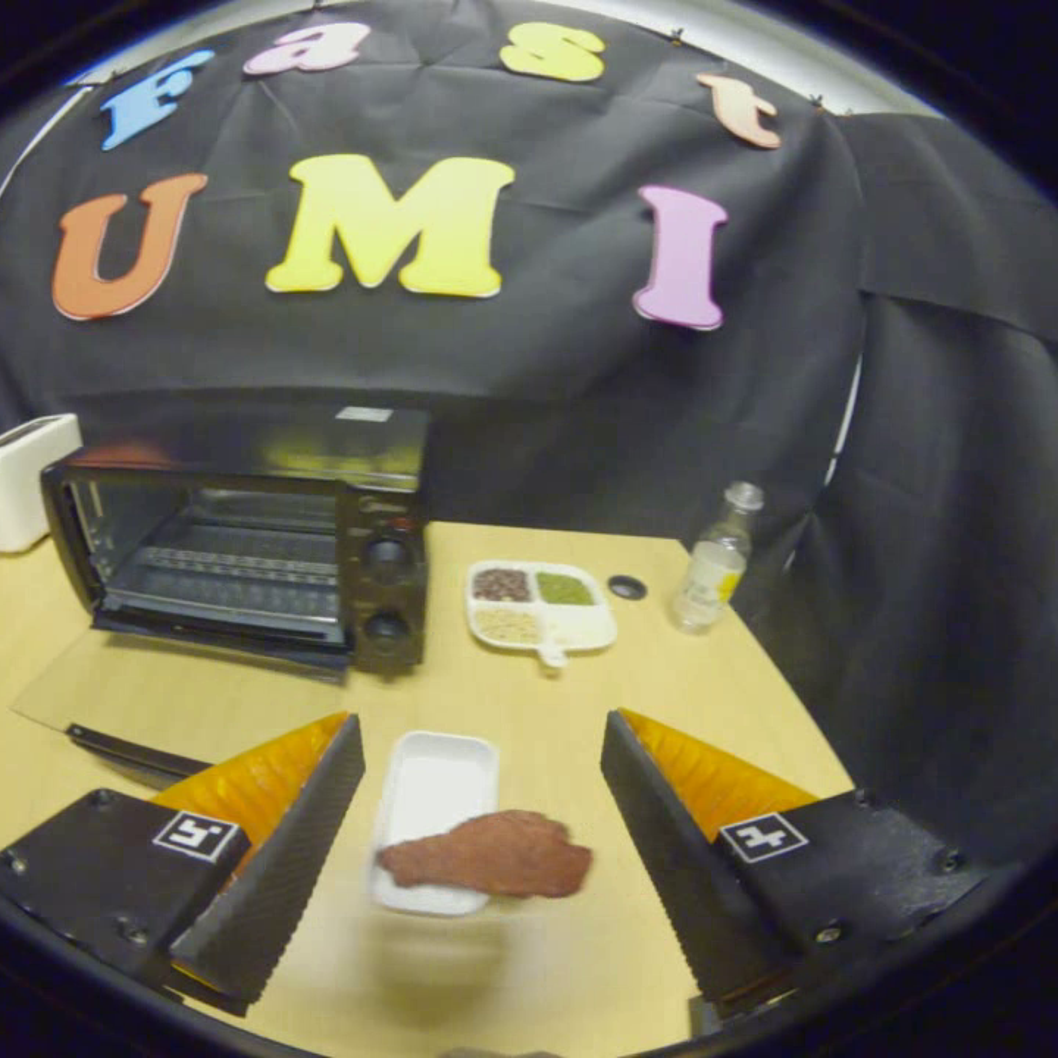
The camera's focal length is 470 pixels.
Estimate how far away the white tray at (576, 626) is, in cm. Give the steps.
Physical size ~ 16.5 cm
Opposite edges: (466, 611), (613, 617)
Apparent size = sqrt((613 - 466)**2 + (617 - 611)**2) = 147 px
Depth = focal length * physical size / apparent size = 470 * 16.5 / 147 = 52.8 cm
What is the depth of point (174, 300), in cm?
53.5
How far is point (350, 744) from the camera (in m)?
0.129
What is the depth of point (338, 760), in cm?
11.5
